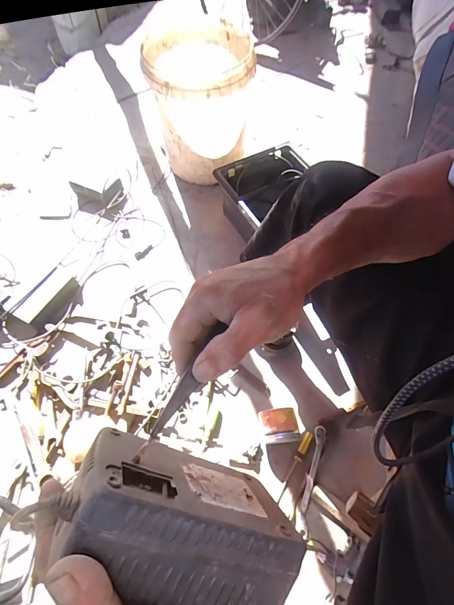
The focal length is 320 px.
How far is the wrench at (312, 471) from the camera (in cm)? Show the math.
Opposite edges: (322, 425), (303, 515)
Actual size across the line of sight ≈ 19.9 cm
Size in the image = √((322 - 303)² + (515 - 425)²) = 92 px
Distance from the camera = focal length × actual size / size in the image = 320 × 19.9 / 92 = 69.2 cm
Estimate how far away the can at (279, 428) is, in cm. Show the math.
Opposite edges: (261, 429), (297, 422)
Actual size across the line of sight ≈ 8.1 cm
Size in the image = √((297 - 261)² + (429 - 422)²) = 37 px
Distance from the camera = focal length × actual size / size in the image = 320 × 8.1 / 37 = 70.1 cm
